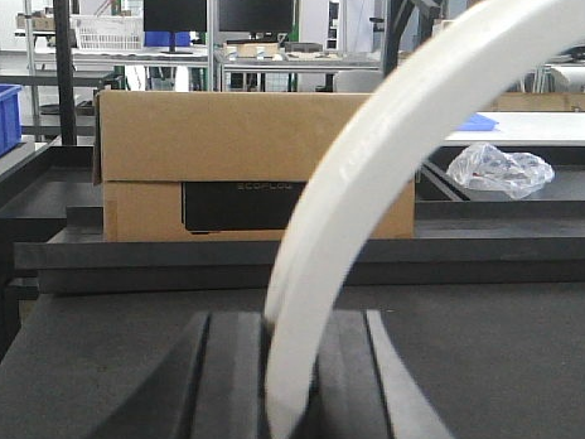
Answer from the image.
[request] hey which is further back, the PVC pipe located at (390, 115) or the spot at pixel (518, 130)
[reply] The spot at pixel (518, 130), I'd say.
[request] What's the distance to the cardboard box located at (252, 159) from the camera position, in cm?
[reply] The camera is 87 cm from the cardboard box located at (252, 159).
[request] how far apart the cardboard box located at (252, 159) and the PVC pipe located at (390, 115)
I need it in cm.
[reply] Straight line: 80 cm.
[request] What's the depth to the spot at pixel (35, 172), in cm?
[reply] 152 cm or so.
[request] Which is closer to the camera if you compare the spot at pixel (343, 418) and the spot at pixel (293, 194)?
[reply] That's the spot at pixel (343, 418).
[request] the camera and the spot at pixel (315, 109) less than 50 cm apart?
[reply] no
